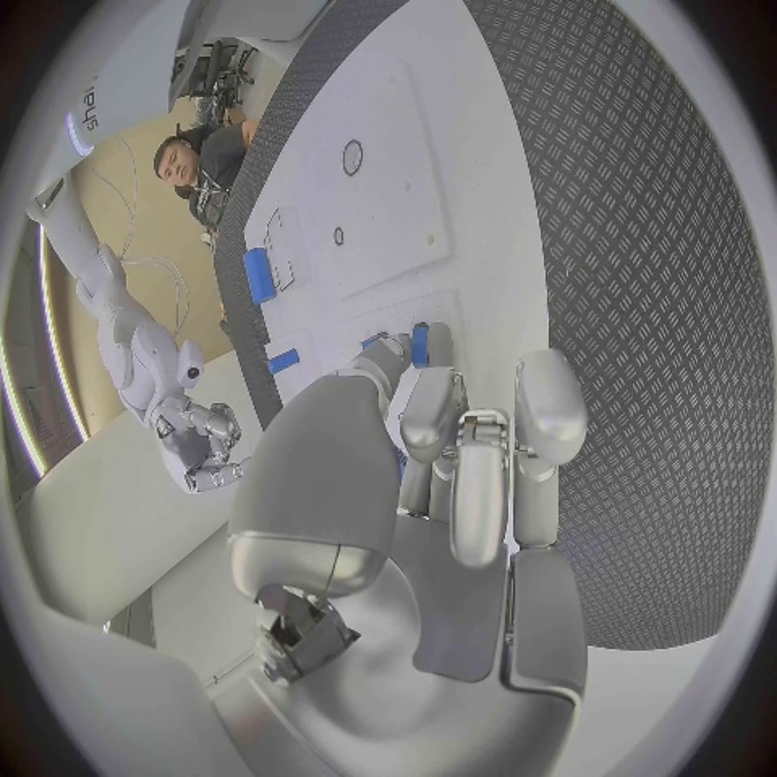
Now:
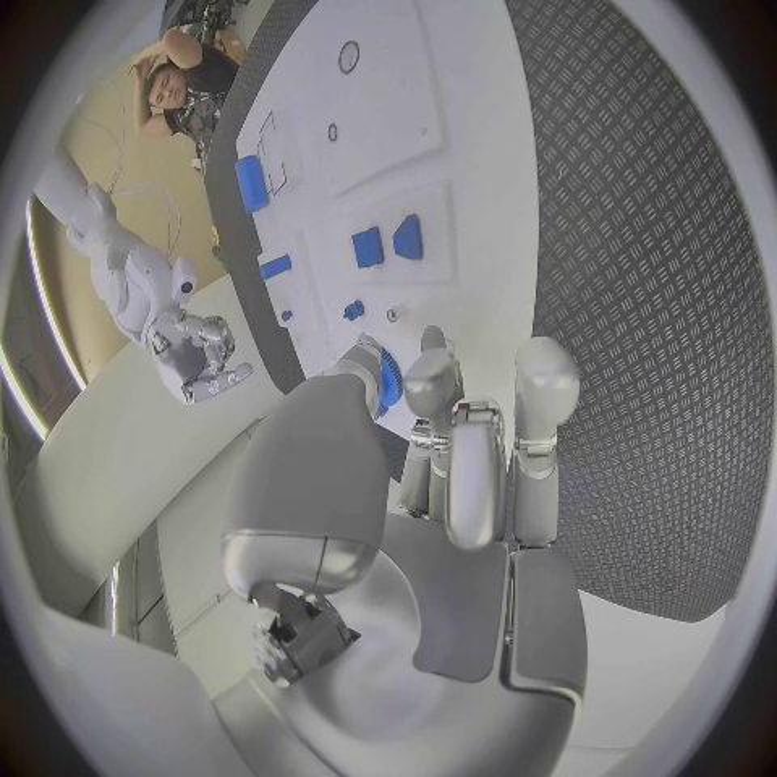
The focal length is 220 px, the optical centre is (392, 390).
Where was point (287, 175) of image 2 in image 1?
[294, 274]
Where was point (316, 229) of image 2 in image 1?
[324, 328]
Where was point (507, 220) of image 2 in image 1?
[516, 324]
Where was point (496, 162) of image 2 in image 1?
[502, 266]
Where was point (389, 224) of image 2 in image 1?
[398, 330]
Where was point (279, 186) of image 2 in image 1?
[286, 284]
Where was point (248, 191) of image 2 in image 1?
[256, 282]
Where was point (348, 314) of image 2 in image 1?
hidden
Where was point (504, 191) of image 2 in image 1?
[512, 295]
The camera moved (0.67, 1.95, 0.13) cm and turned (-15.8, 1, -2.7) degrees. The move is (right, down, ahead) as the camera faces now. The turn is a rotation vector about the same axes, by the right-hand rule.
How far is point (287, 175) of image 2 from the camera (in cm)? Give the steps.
Match in image 1: (294, 274)
Lens distortion: too large to triangulate
Depth: about 16.4 cm
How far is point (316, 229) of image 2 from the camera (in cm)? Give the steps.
Match in image 1: (324, 328)
Lens distortion: too large to triangulate
Depth: about 19.5 cm
